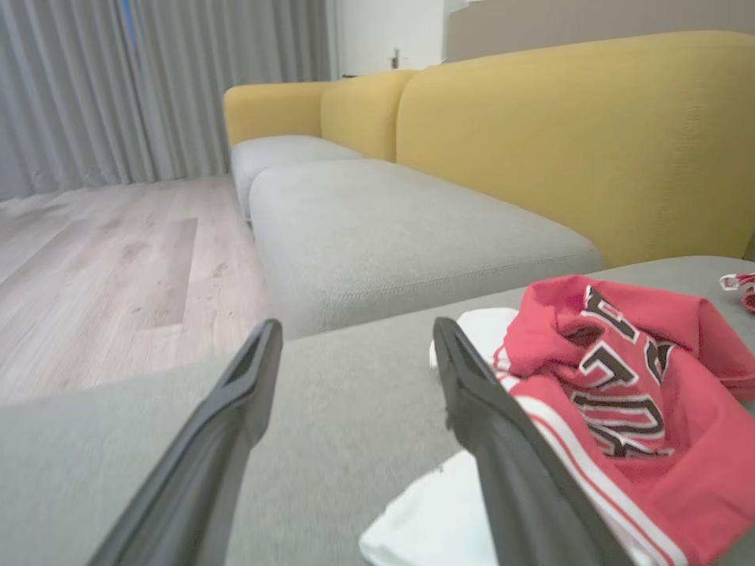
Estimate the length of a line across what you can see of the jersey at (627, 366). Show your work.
True span ≈ 18.3 cm
Opposite edges: (560, 277), (749, 527)
Apparent span = √((749 − 560)² + (527 − 277)²) = 313 px
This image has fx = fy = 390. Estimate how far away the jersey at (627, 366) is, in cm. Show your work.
Depth = focal length × true span ÷ apparent span = 390 × 18.3 ÷ 313 = 22.8 cm
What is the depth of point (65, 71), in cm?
270.5
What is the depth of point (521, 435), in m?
0.068
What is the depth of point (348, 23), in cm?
264.4
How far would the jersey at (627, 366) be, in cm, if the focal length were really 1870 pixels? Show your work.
Depth = focal length × true span ÷ apparent span = 1870 × 18.3 ÷ 313 = 109.3 cm
